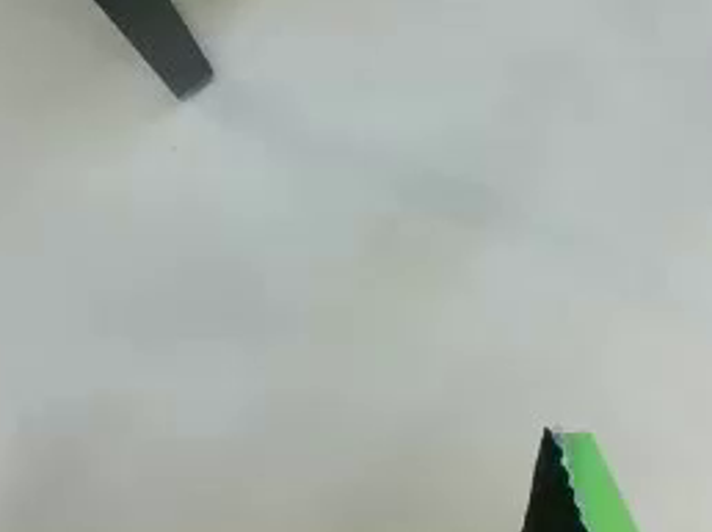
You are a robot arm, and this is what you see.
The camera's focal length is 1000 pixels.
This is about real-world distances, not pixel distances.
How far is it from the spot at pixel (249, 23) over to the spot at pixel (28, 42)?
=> 5.6 centimetres.
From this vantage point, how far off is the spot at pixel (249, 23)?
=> 23.9 centimetres.
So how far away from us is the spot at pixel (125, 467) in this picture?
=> 23.5 centimetres.
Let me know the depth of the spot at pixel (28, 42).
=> 23.7 centimetres.
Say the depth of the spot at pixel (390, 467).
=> 23.7 centimetres.
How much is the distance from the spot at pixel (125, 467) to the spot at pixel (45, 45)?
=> 10.7 centimetres.
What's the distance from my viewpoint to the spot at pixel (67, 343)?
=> 23.6 centimetres.
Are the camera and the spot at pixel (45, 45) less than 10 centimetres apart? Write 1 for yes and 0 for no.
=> 0
